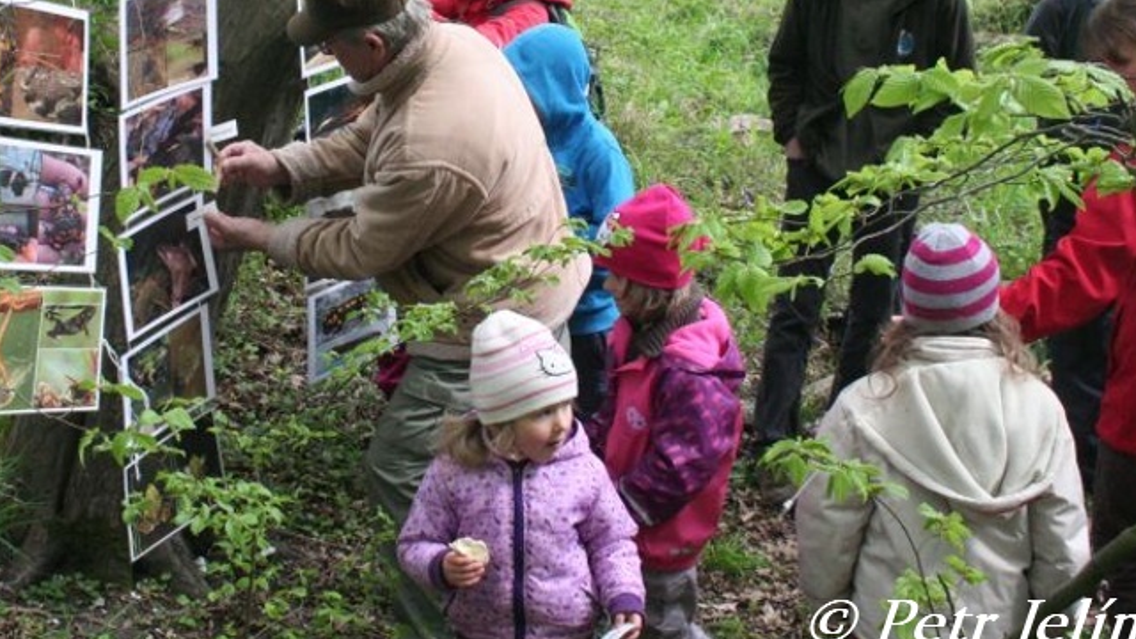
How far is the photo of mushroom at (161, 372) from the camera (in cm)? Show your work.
Edges: (205, 304), (128, 424)
Real span ≈ 39.7 cm
Span in the image = √((205 - 128)² + (424 - 304)²) = 143 px
Focal length ≈ 1450 px
Depth = focal length × real span / span in the image = 1450 × 39.7 / 143 = 402.6 cm
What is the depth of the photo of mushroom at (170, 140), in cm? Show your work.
Edges: (210, 85), (123, 186)
Real span ≈ 34.9 cm
Span in the image = √((210 - 123)² + (186 - 85)²) = 133 px
Depth = focal length × real span / span in the image = 1450 × 34.9 / 133 = 380.5 cm
